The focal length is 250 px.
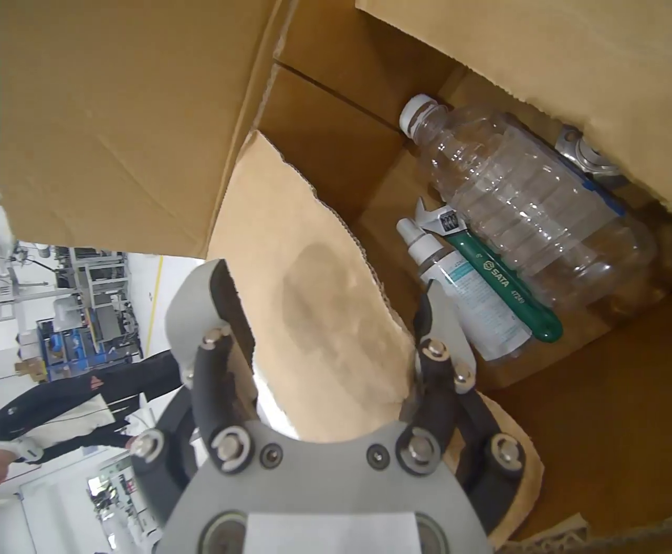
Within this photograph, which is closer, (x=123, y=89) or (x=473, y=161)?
(x=123, y=89)

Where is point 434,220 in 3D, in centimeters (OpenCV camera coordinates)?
(8.5, -4.7, 19.7)

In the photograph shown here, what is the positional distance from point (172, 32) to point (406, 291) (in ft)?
0.780

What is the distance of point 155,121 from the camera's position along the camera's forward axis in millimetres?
126

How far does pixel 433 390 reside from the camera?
71 millimetres

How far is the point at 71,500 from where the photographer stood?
12.020 feet

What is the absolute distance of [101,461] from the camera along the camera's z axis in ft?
13.975

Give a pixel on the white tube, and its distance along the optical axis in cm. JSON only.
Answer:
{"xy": [469, 301], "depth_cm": 18.4}

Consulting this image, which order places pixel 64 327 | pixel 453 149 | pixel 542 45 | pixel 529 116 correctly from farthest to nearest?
pixel 64 327 → pixel 453 149 → pixel 529 116 → pixel 542 45

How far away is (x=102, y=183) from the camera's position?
138 mm

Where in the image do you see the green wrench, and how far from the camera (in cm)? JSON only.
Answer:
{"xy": [492, 276], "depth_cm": 17.6}

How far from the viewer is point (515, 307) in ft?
0.559

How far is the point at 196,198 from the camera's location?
0.165 m

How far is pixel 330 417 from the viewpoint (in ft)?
0.403

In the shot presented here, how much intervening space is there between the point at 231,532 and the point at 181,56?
0.175 metres

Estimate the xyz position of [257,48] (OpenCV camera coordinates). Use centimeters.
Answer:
(-3.4, -11.5, 11.8)

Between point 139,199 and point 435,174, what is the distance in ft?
0.652

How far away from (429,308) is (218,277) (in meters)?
0.086

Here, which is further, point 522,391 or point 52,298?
point 52,298
